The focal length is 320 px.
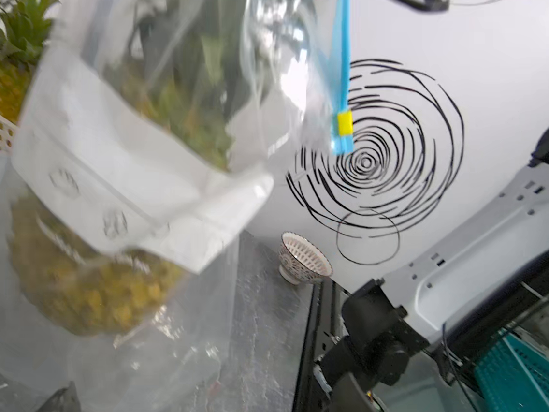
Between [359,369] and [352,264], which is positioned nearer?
[359,369]

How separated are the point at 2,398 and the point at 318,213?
0.63 m

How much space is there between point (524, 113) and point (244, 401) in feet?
2.06

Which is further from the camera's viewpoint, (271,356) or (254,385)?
(271,356)

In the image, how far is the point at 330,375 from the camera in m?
0.45

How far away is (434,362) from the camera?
0.75 metres

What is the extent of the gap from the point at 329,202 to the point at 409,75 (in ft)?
0.84

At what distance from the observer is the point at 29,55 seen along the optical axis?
360 millimetres

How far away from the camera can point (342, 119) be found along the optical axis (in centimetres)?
21.4

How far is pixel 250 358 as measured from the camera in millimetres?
421

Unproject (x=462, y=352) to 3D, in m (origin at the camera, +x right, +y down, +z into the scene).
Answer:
(0.366, 0.277, 0.743)

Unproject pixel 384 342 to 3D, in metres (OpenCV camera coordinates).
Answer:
(0.122, 0.148, 0.409)

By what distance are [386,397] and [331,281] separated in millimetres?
261

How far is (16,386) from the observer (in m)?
0.22

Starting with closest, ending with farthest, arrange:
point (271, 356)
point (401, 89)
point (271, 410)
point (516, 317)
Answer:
point (271, 410) < point (271, 356) < point (401, 89) < point (516, 317)

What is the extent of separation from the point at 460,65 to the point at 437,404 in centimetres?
54.5

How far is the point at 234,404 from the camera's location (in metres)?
0.35

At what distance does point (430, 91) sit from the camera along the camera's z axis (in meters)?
0.66

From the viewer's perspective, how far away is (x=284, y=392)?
1.361 feet

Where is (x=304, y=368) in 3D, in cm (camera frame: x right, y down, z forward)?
(3.9, 21.6, 47.4)

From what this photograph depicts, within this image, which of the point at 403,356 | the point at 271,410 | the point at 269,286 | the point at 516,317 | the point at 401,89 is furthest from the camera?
the point at 516,317

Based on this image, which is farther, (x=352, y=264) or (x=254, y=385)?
(x=352, y=264)

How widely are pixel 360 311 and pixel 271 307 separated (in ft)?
0.52
